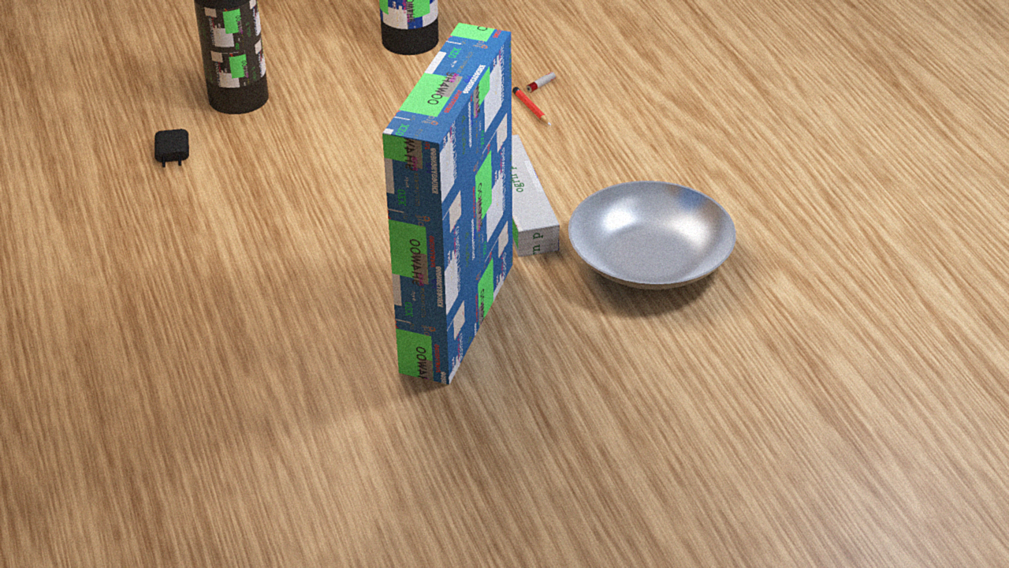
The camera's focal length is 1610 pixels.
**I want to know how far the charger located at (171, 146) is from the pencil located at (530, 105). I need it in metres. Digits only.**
0.44

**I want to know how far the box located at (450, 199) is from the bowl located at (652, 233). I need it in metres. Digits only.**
0.38

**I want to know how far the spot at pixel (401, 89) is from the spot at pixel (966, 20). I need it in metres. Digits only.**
0.77

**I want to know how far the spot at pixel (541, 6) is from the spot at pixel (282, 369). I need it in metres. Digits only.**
0.78

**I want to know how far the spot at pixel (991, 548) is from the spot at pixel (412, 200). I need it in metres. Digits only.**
0.62

